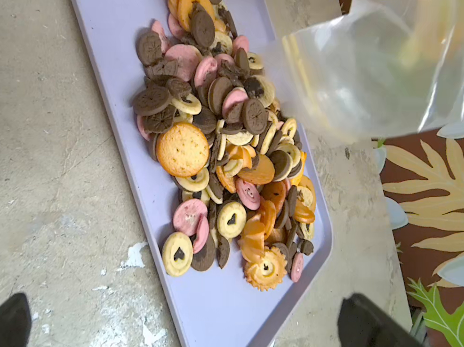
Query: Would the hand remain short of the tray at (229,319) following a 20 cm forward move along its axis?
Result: Nope
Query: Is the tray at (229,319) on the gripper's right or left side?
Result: Right
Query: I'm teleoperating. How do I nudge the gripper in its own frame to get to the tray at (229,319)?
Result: 3.7 cm to the right, 17.5 cm down, 11.9 cm forward
